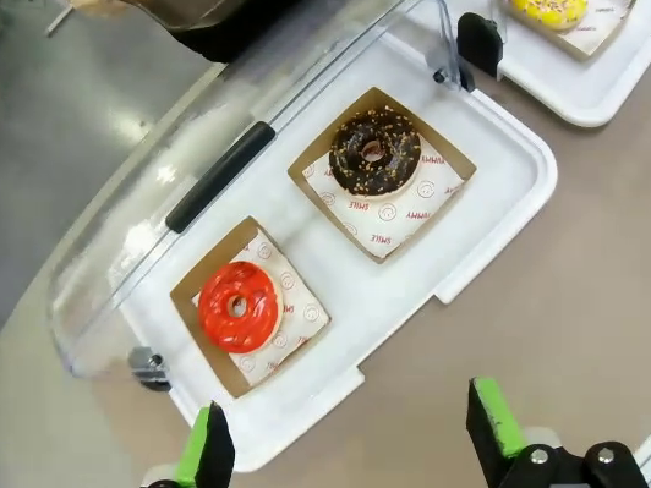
Pixel [554, 212] has a depth from the camera of 0.392 m.
Along the camera's viewing axis, pixel [498, 296] is 0.393 m out.
The vector from pixel [554, 212] to pixel [39, 126] has a length of 2.554 m.
Pixel [148, 453] lies at a distance from pixel [498, 296] of about 0.431 m.
The segment joining pixel [644, 109] and pixel [136, 377] has a length of 0.616 m.
The z-distance from the camera to pixel [148, 453] is 0.462 m.
